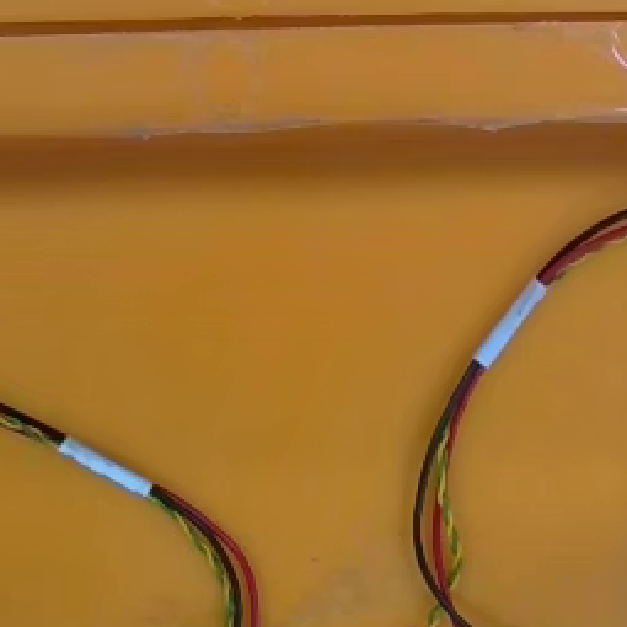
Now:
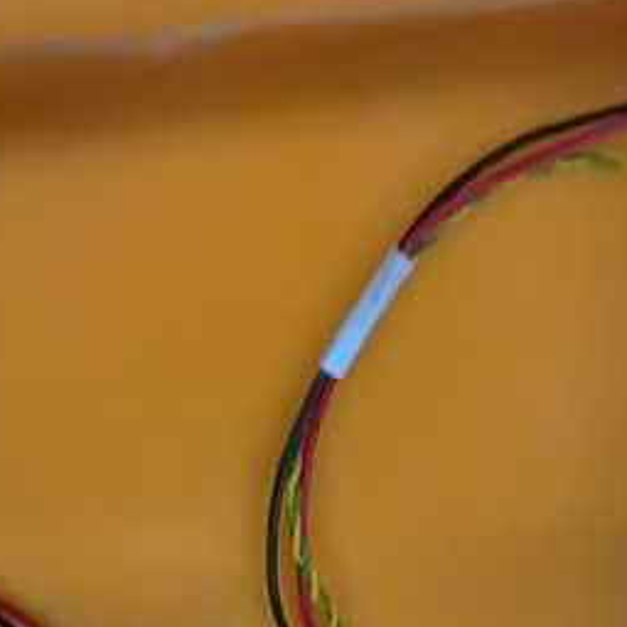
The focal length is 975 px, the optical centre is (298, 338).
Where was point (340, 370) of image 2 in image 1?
[487, 362]
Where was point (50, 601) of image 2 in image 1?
[247, 524]
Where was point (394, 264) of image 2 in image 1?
[534, 289]
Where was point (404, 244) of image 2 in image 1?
[541, 276]
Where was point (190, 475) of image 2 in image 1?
[367, 433]
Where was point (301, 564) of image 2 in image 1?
[441, 506]
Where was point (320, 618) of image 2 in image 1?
[448, 551]
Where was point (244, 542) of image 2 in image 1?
[399, 488]
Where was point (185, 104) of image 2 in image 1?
[405, 165]
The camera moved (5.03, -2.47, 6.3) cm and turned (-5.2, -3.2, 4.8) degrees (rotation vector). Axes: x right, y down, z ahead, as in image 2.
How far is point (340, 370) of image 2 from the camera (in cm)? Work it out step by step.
Same point in image 1: (487, 362)
Lens distortion: small
Without the rotation = (487, 362) rotated by (5.2, 3.2, -4.8) degrees = (542, 255)
Shift in x = 542 - 340 = 202 px
Pixels from centre = 542 - 298 = 244 px
Depth = (focal length · move right - pixels from centre · move ahead) / shift = (975 · 5.03 - 244 · 6.3) / 202 = (4904.25 - 1537.2) / 202 = 3367.05 / 202 = 16.7 cm
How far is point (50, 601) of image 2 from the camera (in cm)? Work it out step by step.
Same point in image 1: (247, 524)
Lens distortion: small
Without the rotation = (247, 524) rotated by (5.2, 3.2, -4.8) degrees = (314, 435)
Shift in x = 314 - 50 = 264 px
Pixels from centre = 314 - 298 = 16 px
Depth = (focal length · move right - pixels from centre · move ahead) / shift = (975 · 5.03 - 16 · 6.3) / 264 = (4904.25 - 100.8) / 264 = 4803.45 / 264 = 18.2 cm
